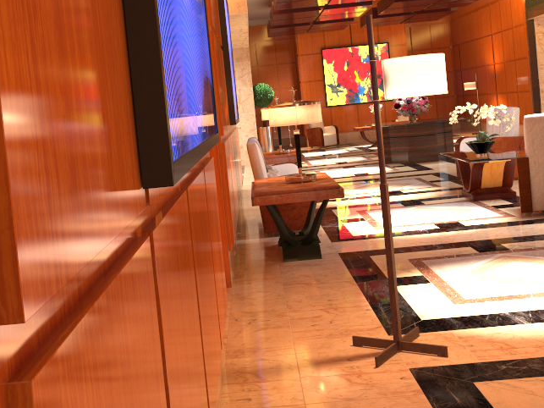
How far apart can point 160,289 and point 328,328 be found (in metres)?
2.91

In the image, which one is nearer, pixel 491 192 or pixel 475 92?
pixel 491 192

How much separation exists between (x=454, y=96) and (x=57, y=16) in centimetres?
2472

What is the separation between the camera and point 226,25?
7031 millimetres

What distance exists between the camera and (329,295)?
499cm

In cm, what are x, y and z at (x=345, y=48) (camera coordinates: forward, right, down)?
(2200, 218, -458)

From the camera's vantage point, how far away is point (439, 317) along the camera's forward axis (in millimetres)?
4325

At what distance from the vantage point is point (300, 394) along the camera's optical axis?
337 cm

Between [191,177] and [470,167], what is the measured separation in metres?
6.99

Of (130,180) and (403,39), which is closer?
(130,180)

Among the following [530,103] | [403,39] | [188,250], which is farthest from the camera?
[403,39]

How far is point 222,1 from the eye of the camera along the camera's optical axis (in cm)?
700

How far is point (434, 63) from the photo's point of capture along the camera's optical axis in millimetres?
3532

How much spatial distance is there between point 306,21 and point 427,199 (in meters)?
10.1

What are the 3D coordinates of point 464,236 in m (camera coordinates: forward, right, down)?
(6.58, 1.64, 0.27)

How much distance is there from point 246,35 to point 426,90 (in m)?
11.6

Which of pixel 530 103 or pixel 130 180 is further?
pixel 530 103

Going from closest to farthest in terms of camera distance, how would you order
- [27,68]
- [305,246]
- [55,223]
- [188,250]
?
1. [27,68]
2. [55,223]
3. [188,250]
4. [305,246]

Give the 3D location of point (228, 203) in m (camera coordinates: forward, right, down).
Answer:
(5.46, -0.31, 0.00)

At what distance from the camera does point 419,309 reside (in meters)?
4.51

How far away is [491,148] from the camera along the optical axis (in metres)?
9.47

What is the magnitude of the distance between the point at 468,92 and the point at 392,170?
11.3 m

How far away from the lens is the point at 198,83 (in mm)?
2358
